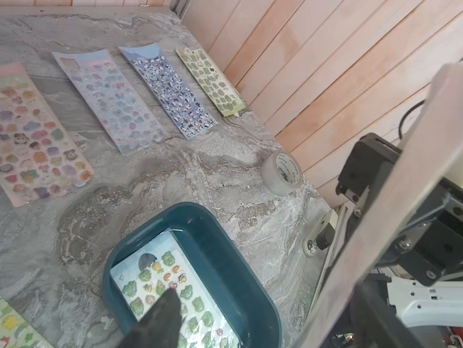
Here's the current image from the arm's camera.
- Does the dark teal storage box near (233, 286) lie left or right of the jaws?
- Left
- Along the approach direction, how far must the gripper still advance to reach the dark teal storage box? In centimetres, please.
- ~21.0 cm
